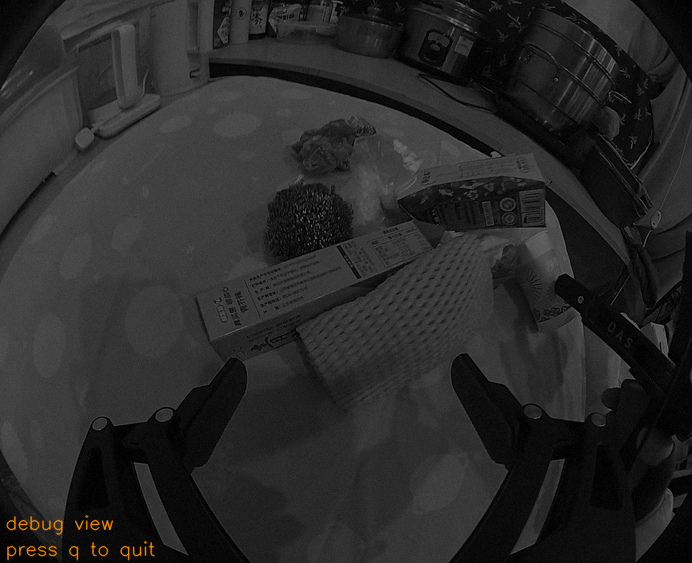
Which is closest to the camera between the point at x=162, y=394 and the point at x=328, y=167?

The point at x=162, y=394.

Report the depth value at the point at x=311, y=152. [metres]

0.221 m.

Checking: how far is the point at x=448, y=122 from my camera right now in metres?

0.369 m.

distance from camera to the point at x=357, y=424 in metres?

0.141 m.

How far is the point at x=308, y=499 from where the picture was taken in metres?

0.111 m.

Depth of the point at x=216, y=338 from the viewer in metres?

0.111 m.

